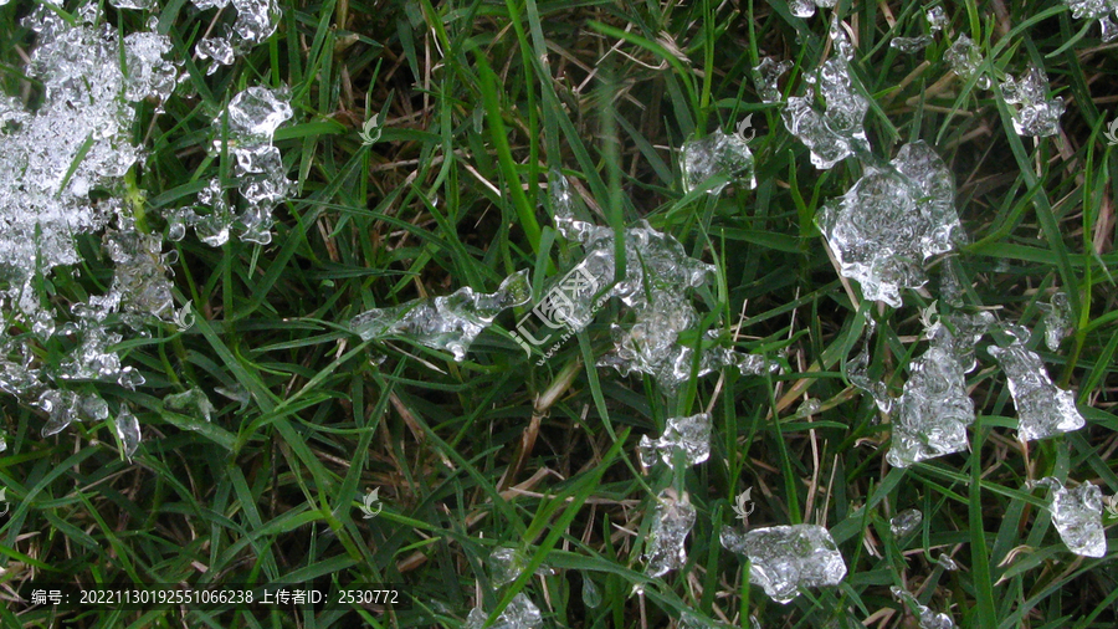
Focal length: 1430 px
<question>The translucent ice fragment at x=445, y=316 — how wide is it in reality?</question>
<answer>approx. 1.5 centimetres</answer>
<question>will need to grip the melting snow clump at x=893, y=223, how wide is it</question>
<answer>approx. 3.6 centimetres</answer>
<question>What would a ruler say the translucent ice fragment at x=445, y=316 is, lengthwise?</question>
<answer>approx. 4.3 centimetres</answer>
<question>What is the distance between the melting snow clump at x=893, y=223 and the translucent ice fragment at x=445, y=316, measured point to point?</question>
<answer>approx. 11.1 centimetres</answer>
<question>In this picture, how far from the camera is the melting snow clump at x=893, y=223?</question>
<answer>approx. 34.8 centimetres</answer>
